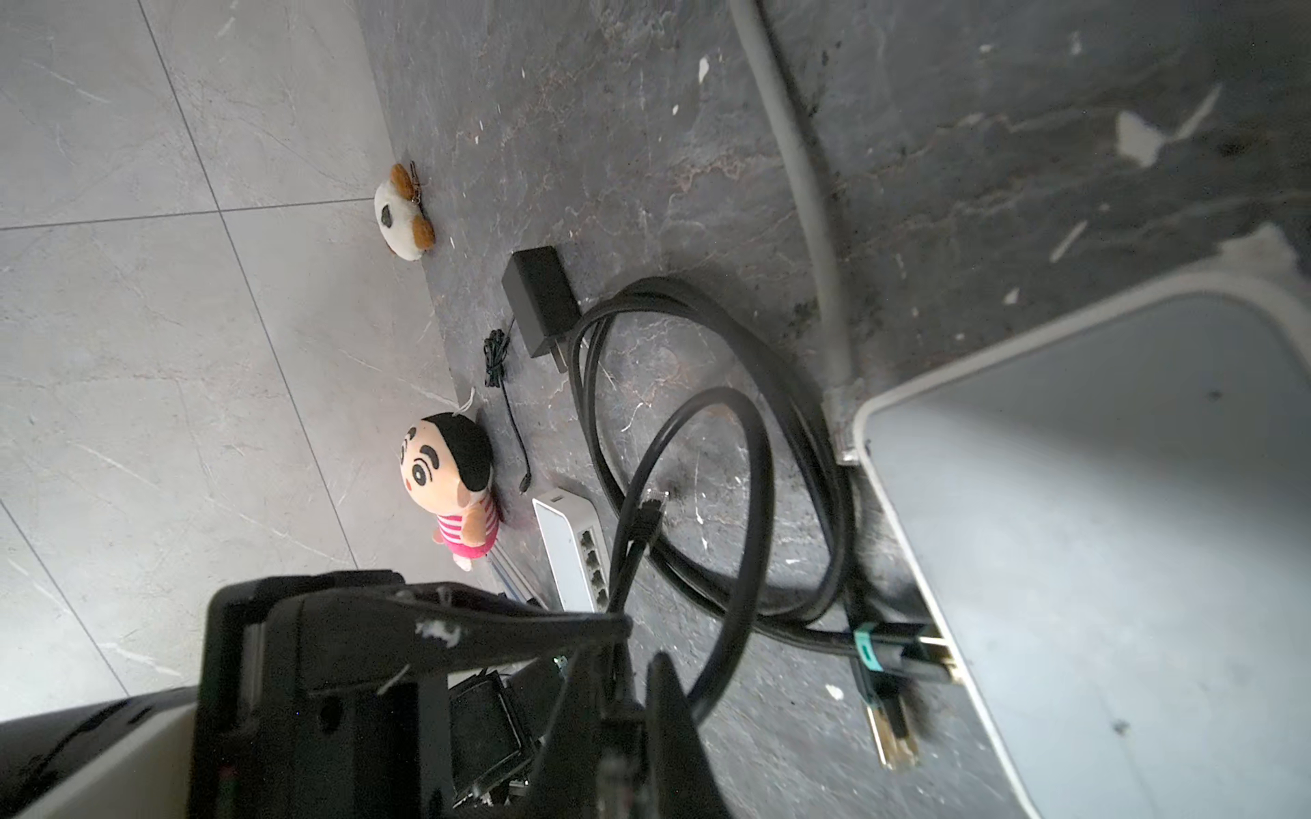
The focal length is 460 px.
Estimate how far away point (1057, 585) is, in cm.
9.0
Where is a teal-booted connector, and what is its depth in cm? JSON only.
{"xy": [867, 626], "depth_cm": 14.2}
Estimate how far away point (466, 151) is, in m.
0.33
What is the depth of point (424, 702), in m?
0.15
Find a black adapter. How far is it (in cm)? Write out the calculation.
Position in the image: (534, 282)
Opposite edges: (516, 320), (575, 298)
Size in pixels = √((575 - 516)² + (320 - 298)²) = 63 px
Real size ≈ 3.7 cm
Depth = focal length × real size / size in pixels = 460 × 3.7 / 63 = 27.0 cm
